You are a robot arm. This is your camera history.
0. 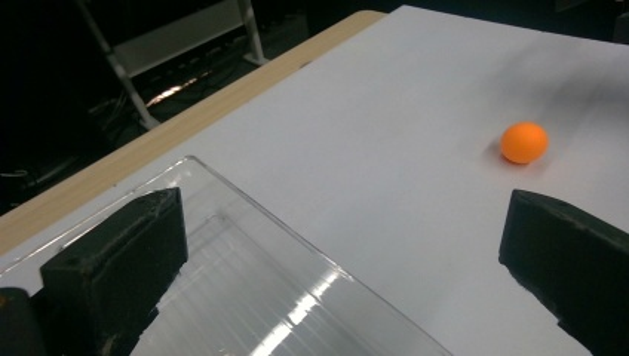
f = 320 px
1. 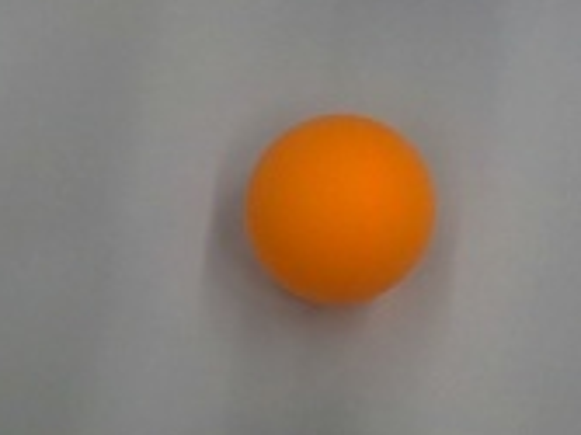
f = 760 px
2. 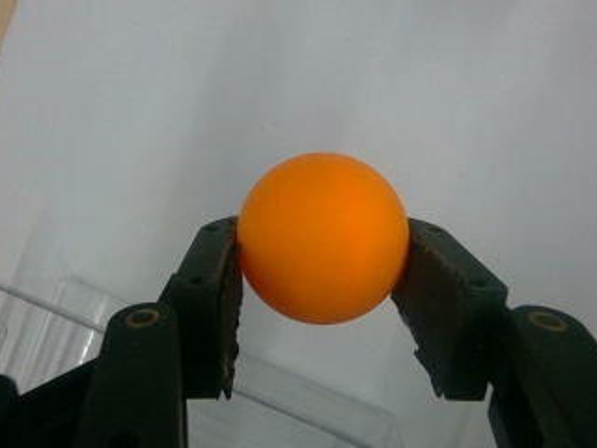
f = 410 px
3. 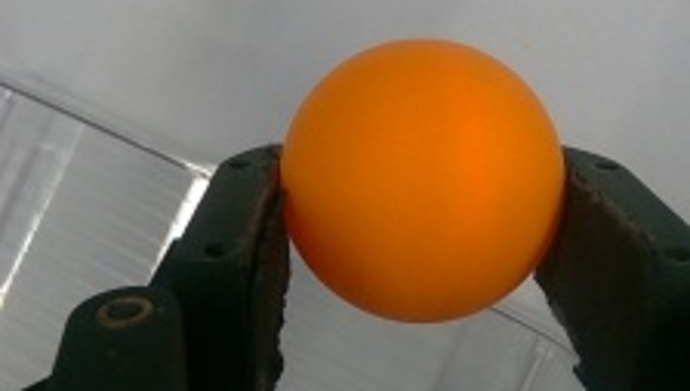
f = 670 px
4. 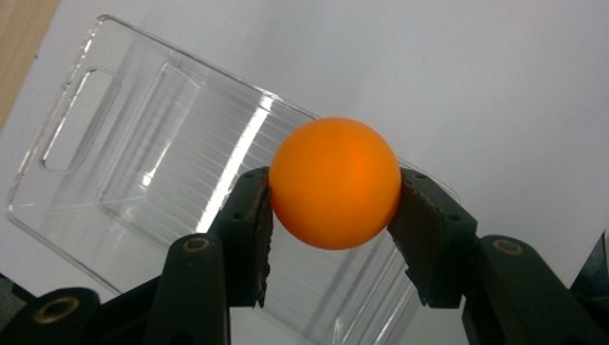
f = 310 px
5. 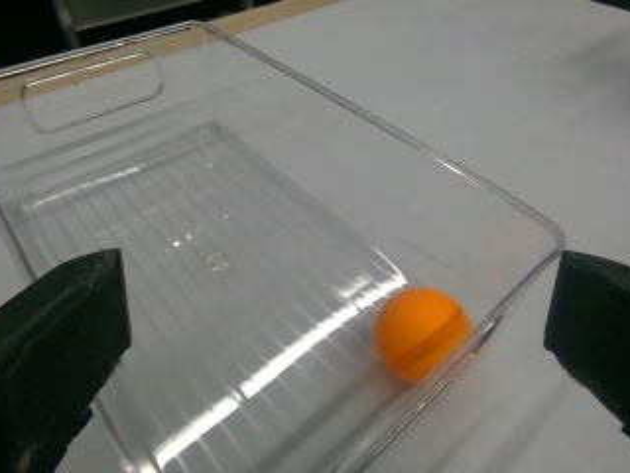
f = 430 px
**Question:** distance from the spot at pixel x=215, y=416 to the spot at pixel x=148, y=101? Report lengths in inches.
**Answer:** About 10.9 in

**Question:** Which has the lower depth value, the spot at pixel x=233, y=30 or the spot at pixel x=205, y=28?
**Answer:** The spot at pixel x=205, y=28

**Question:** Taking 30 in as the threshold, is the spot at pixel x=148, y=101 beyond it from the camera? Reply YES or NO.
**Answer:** NO

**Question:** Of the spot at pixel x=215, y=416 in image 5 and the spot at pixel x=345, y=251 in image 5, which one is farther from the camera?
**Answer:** The spot at pixel x=345, y=251 in image 5

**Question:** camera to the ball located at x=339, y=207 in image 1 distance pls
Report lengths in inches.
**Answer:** About 6.0 in

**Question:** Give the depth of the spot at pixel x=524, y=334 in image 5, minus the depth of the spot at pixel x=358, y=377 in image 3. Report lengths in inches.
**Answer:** -2.0 in

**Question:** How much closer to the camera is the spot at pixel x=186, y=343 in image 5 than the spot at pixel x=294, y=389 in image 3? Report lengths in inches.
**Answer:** 2.8 in

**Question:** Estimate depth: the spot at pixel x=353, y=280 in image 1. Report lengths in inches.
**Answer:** About 6.1 in

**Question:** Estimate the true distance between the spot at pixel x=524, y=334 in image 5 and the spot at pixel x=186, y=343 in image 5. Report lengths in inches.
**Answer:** About 6.8 in

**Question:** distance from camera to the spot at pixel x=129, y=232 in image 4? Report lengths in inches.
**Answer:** About 11.4 in

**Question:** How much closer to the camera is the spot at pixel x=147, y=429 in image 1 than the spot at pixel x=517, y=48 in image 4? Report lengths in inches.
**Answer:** 2.5 in

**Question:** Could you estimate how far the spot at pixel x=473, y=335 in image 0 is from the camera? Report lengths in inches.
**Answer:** About 9.0 in

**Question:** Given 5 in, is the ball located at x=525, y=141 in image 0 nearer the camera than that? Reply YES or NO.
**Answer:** NO

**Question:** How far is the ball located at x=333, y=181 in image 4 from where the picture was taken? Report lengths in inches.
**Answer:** About 3.0 in

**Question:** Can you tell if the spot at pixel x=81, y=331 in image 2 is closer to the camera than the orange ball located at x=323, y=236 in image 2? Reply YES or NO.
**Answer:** NO

